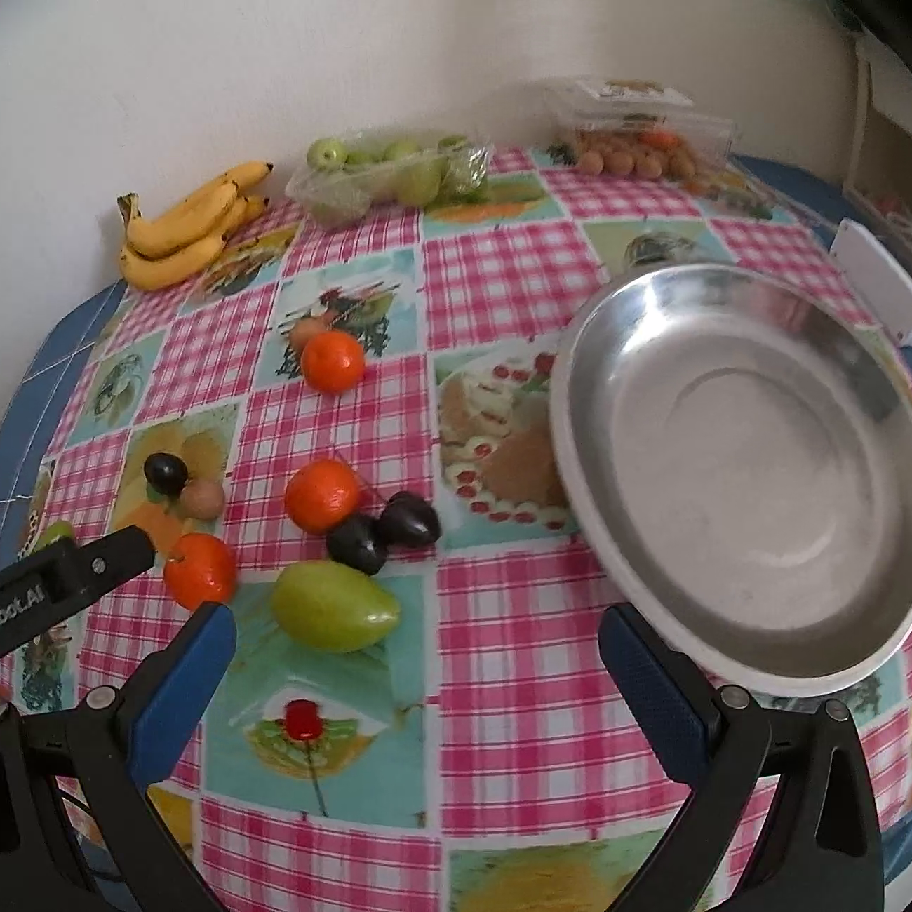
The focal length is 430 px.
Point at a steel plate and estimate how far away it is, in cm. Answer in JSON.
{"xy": [749, 483], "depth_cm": 16.3}
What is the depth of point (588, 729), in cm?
13.9
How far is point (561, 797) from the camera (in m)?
0.128
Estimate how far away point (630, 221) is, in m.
0.262
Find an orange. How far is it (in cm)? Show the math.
Position in the image: (332, 362)
Edges: (300, 362), (364, 362)
Apparent span = 364 - 300 = 64 px
True span ≈ 3.6 cm
Distance from the camera = focal length × true span / apparent span = 430 × 3.6 / 64 = 24.2 cm
